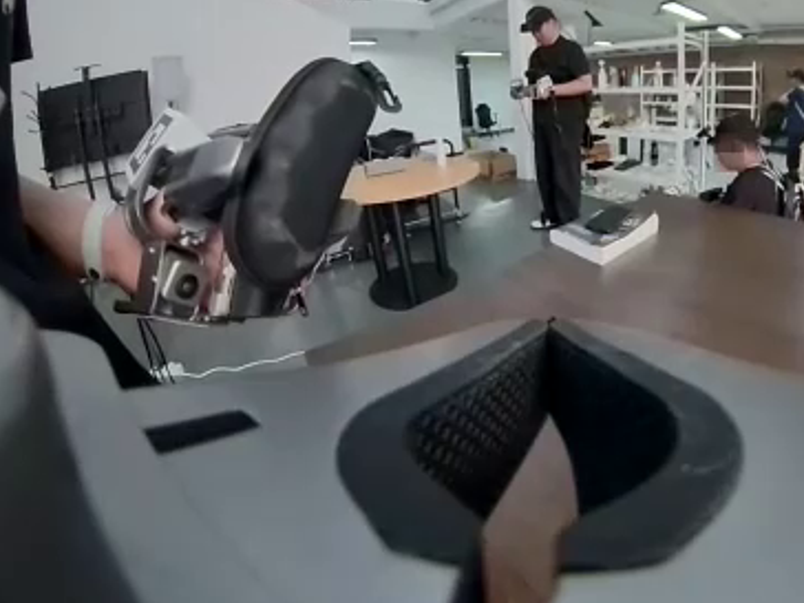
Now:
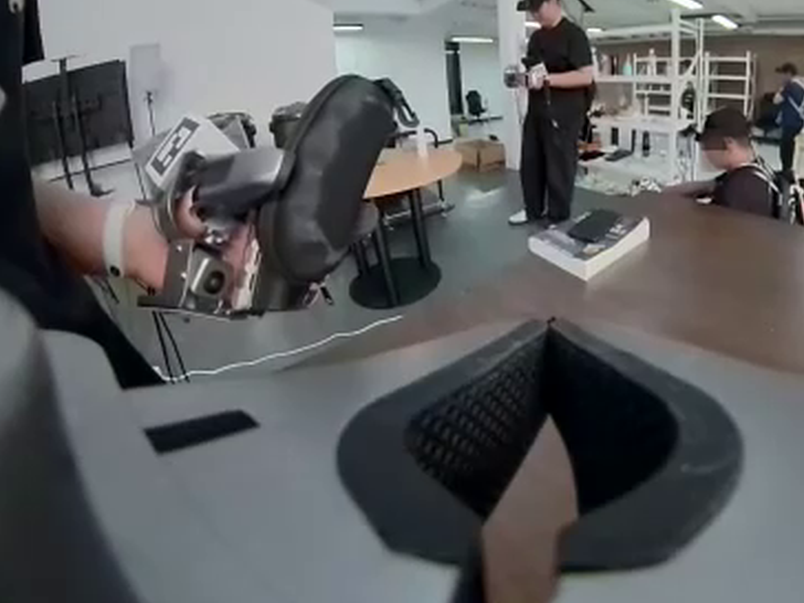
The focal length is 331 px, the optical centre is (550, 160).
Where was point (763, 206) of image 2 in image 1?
[768, 204]
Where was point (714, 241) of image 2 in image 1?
[720, 239]
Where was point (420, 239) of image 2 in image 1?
[438, 245]
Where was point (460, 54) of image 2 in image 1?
[470, 68]
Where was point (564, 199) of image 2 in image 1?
[572, 204]
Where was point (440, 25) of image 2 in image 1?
[451, 40]
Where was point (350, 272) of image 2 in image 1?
[368, 276]
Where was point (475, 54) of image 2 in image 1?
[486, 68]
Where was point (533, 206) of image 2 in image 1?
[547, 212]
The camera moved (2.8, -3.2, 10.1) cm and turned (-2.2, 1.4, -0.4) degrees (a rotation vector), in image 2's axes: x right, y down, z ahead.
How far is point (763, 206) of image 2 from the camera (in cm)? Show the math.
Same point in image 1: (768, 204)
Lens distortion: too large to triangulate
Depth by eye ≈ 110.6 cm
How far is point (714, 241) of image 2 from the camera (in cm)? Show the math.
Same point in image 1: (720, 239)
Lens distortion: too large to triangulate
Depth by eye ≈ 81.2 cm
